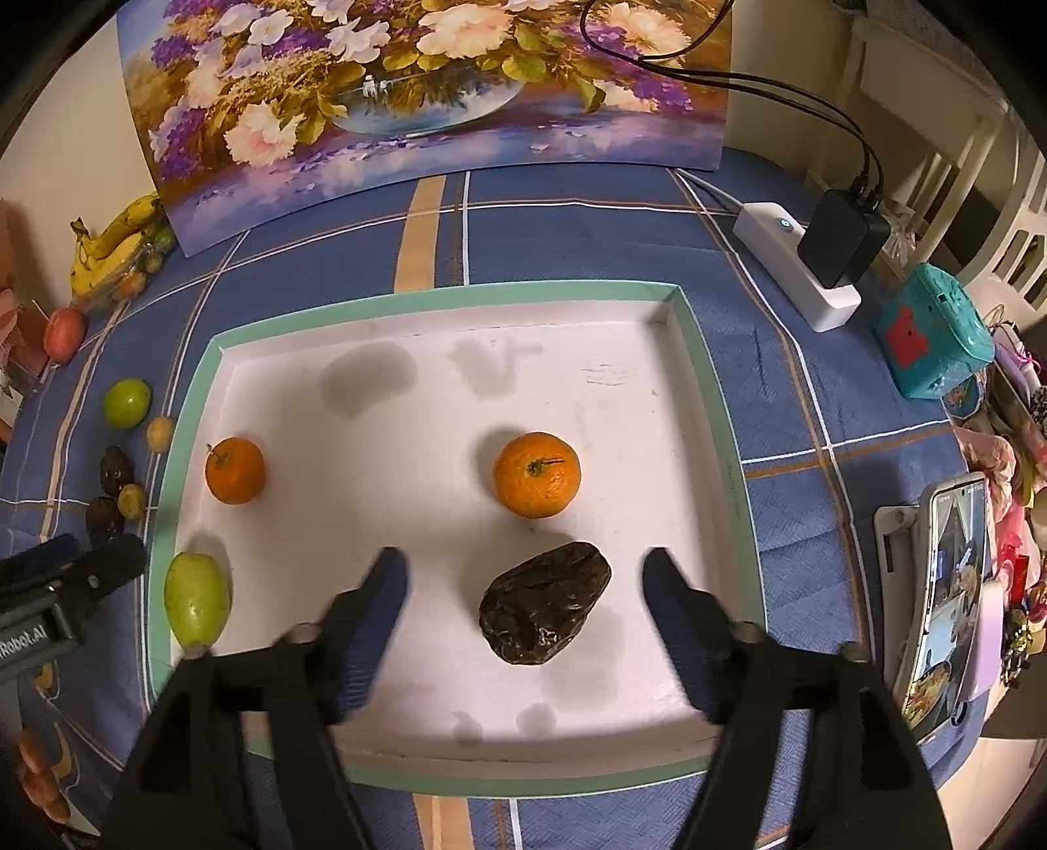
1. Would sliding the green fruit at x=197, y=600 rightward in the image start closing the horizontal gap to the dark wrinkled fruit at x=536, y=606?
yes
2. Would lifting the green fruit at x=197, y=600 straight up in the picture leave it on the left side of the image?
yes
